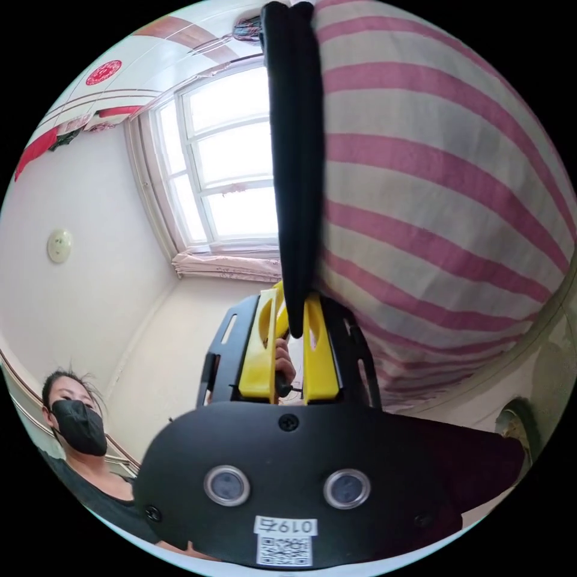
Estimate the camera's range to point (252, 212).
about 2.63 m
What's the camera depth reading for point (199, 323)?
about 2.60 m
Find the distance between point (184, 159) and the camera.
about 2.02 m
Can you tell how far point (146, 295) is from the camera?
about 2.64 m
Estimate the distance that separates point (184, 159) and point (264, 146).
about 1.49 m
Distance of point (264, 146) from the lens?
about 1.84 m
